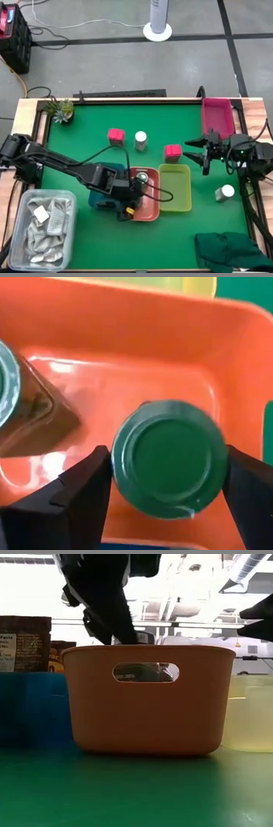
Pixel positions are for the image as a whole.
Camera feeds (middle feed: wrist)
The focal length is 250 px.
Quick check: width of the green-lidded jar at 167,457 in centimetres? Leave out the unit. 4.2
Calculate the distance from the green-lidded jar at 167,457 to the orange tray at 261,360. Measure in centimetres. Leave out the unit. 11.1
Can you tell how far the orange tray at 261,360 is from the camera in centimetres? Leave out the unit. 15.9
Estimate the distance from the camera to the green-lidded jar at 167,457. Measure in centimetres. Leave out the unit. 8.7
